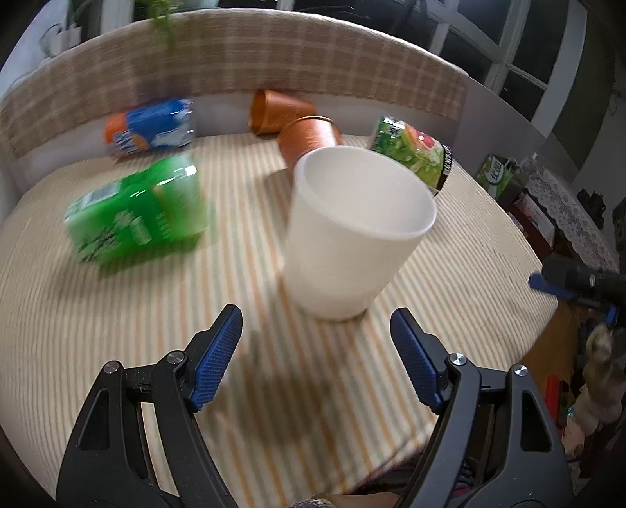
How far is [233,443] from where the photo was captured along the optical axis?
100 millimetres

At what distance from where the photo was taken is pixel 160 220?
5.62 inches

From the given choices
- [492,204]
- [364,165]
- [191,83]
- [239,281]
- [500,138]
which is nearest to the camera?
[364,165]

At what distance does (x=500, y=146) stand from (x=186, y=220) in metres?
0.924

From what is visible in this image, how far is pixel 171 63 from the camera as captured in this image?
0.679 feet

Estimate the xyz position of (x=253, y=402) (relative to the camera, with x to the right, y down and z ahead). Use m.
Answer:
(-0.036, 0.093, 0.120)

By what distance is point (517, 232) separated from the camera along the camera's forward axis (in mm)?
306

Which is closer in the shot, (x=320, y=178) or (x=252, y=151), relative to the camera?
(x=320, y=178)

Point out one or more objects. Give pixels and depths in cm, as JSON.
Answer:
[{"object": "white cup", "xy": [352, 235], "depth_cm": 9.7}, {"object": "blurred green bottle", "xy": [137, 215], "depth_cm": 13.3}, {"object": "striped table", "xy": [117, 313], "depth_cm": 13.0}]

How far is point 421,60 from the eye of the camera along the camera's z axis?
309mm

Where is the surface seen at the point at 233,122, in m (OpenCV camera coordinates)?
(-0.122, -0.192, 0.320)

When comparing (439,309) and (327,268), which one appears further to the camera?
(439,309)

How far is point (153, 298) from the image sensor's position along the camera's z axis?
0.146 metres

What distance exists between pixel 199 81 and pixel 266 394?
36.6 centimetres

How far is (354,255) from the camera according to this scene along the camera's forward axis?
4.18 inches

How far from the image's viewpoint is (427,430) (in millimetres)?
119

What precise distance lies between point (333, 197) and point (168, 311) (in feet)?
0.455

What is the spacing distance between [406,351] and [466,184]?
15.68 inches
